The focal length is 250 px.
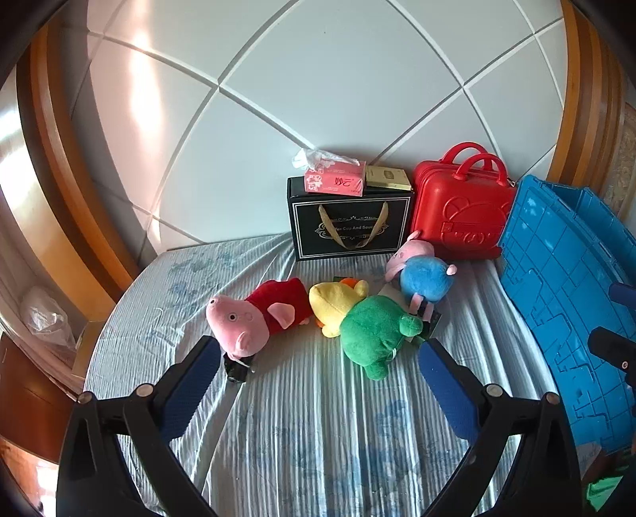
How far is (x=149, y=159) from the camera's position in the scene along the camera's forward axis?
490 millimetres

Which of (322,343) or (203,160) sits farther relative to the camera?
(203,160)

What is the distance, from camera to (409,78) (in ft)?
1.37

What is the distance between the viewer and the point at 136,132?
0.42 m

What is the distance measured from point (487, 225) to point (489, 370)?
33.6 cm

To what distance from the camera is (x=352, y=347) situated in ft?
1.29

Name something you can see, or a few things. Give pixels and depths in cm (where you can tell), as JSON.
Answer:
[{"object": "gold box", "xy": [388, 177], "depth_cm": 52.1}, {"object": "blue crate", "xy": [565, 318]}, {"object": "pink tissue pack", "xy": [334, 179], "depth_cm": 45.9}, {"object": "red case", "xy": [461, 215], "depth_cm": 47.1}, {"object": "black gift box", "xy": [350, 227], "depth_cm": 55.7}]

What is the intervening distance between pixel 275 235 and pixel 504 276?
651 millimetres

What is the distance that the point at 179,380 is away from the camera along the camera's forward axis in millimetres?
75

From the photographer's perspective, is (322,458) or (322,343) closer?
(322,458)

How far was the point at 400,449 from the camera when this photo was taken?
30.7 cm

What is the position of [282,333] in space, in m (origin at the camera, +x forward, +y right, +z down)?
(0.482, -0.070, 0.130)

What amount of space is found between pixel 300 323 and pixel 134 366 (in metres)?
0.41

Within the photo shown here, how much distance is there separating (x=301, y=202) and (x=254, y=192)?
7.37 inches

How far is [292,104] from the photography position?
46.2 cm

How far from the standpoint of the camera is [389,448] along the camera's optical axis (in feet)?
1.02

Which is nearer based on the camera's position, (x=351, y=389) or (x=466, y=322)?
(x=351, y=389)

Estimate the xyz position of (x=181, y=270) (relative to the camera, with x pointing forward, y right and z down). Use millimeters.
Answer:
(627, -391, 4)
